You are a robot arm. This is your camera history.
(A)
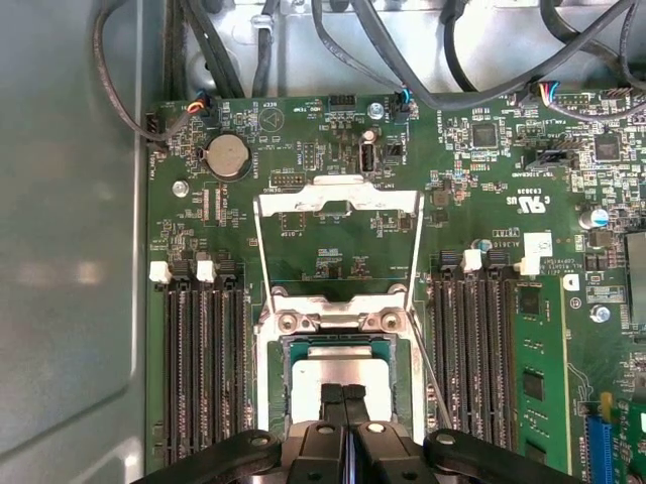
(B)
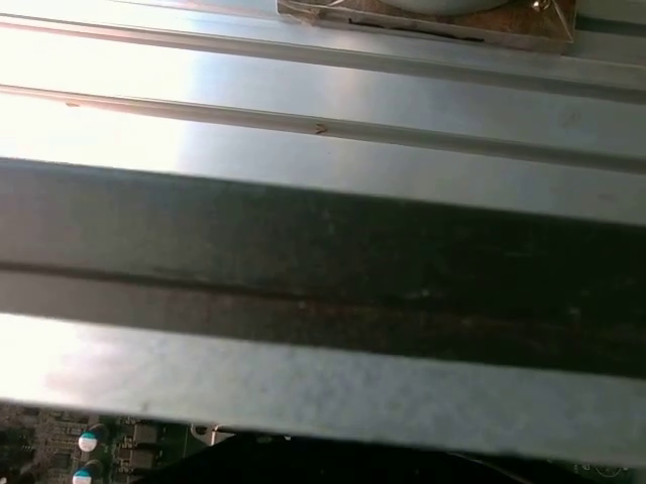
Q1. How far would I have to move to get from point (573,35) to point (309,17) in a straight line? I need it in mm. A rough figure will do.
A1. 142 millimeters.

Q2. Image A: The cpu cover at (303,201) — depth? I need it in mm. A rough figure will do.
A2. 145 millimeters.

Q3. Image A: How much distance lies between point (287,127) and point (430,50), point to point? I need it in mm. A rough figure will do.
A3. 86 millimeters.

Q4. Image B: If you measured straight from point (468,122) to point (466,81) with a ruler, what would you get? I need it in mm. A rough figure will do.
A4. 24 millimeters.

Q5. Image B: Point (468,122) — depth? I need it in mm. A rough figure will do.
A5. 214 millimeters.

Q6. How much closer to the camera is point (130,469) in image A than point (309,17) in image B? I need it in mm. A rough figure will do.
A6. 38 millimeters.

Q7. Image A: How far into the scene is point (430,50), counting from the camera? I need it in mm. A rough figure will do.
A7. 206 millimeters.

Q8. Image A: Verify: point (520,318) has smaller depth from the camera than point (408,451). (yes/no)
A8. No.

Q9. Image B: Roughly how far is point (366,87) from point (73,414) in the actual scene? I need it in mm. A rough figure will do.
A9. 212 millimeters.

